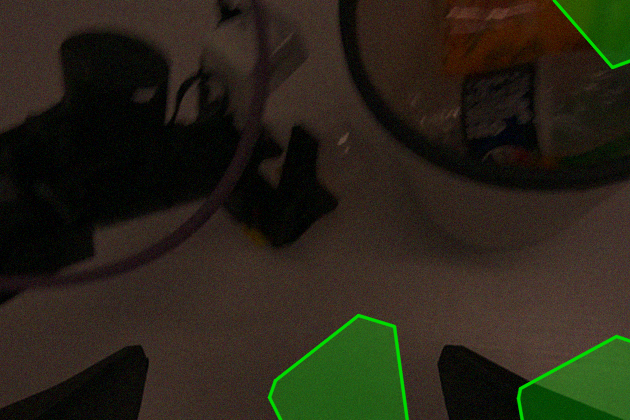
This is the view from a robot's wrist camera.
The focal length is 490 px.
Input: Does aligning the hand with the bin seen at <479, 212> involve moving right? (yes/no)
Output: yes
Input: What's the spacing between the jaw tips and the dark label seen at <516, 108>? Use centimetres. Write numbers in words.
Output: twenty centimetres
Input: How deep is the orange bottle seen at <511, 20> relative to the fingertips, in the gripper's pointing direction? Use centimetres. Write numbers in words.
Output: twenty-two centimetres
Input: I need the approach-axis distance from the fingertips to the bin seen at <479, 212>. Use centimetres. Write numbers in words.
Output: sixteen centimetres
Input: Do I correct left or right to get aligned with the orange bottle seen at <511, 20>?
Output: right
